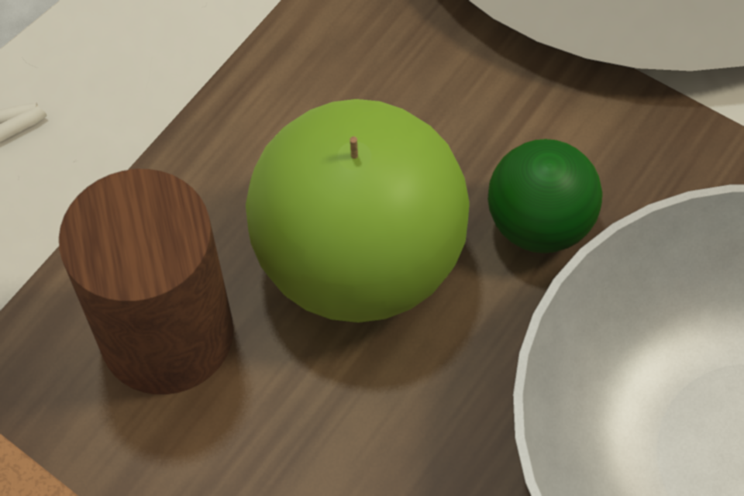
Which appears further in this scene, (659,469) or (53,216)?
(53,216)

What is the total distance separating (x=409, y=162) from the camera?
0.52m

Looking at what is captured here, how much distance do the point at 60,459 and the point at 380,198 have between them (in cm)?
15.1

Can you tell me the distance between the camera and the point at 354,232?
1.673ft

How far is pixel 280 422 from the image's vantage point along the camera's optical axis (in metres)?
0.55

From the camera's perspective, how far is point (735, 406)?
544 millimetres

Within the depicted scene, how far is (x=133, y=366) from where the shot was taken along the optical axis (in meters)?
0.54

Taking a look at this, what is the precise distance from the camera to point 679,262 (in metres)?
0.55

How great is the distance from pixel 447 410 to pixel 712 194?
0.403 ft

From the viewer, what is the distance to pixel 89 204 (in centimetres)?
50.7

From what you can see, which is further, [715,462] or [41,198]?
[41,198]

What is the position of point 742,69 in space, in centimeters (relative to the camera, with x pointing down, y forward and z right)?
(-7.3, 62.1, 15.2)

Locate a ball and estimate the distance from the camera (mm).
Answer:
[545,196], 547 mm

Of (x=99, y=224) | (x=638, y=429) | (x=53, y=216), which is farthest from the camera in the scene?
(x=53, y=216)

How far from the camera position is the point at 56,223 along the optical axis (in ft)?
1.94

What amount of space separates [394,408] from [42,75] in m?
0.21

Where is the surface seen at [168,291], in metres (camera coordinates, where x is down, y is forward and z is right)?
(0.014, 0.491, -0.066)

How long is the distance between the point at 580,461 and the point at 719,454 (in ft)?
0.17
